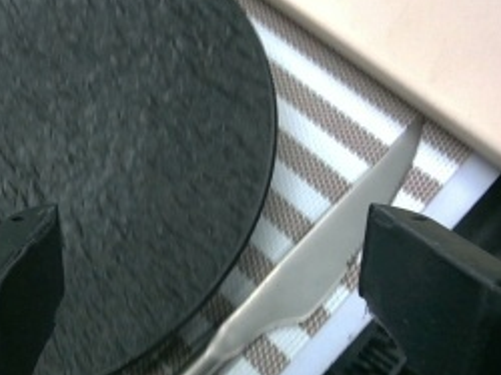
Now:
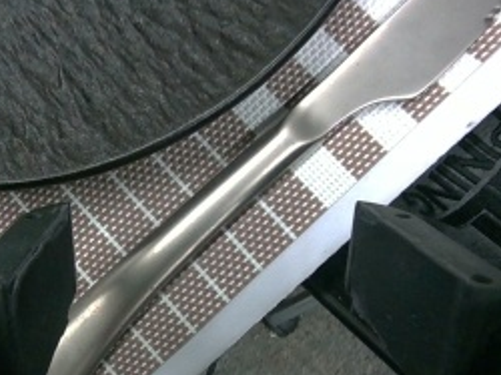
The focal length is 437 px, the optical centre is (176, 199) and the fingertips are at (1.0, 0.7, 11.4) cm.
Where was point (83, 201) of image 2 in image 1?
out of view
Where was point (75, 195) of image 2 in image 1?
out of view
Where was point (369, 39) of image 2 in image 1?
[270, 275]
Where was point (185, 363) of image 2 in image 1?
out of view
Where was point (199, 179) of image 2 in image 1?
out of view
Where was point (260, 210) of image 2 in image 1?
out of view
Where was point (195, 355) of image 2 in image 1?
out of view
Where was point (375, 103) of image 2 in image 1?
[277, 322]
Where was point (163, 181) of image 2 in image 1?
out of view
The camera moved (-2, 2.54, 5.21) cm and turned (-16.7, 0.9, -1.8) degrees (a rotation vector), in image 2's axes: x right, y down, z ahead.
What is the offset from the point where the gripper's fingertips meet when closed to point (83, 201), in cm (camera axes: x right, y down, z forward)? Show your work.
In image 1: out of view, so can't triangulate
Depth by eye ≈ 12.7 cm
Right of the camera = (x - centre x) · depth / focal length = (83 - 176) · 12.7 / 437 = -2.7 cm
Down from the camera = (y - centre y) · depth / focal length = (201 - 199) · 12.7 / 437 = 0.1 cm
From the fingertips = (right, down, depth) - fingertips = (-2.7, 0.1, 12.7) - (1.0, 0.7, 11.4) = (-3.7, -0.6, 1.3) cm
Would closing now pinch that exact spot? maybe
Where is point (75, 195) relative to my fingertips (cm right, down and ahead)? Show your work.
In image 1: out of view, so can't triangulate
Depth by eye ≈ 12.7 cm
Right of the camera = (x - centre x) · depth / focal length = (75 - 176) · 12.7 / 437 = -2.9 cm
Down from the camera = (y - centre y) · depth / focal length = (195 - 199) · 12.7 / 437 = -0.1 cm
From the fingertips = (right, down, depth) - fingertips = (-2.9, -0.1, 12.7) - (1.0, 0.7, 11.4) = (-3.9, -0.8, 1.3) cm
Would closing now pinch that exact spot? no
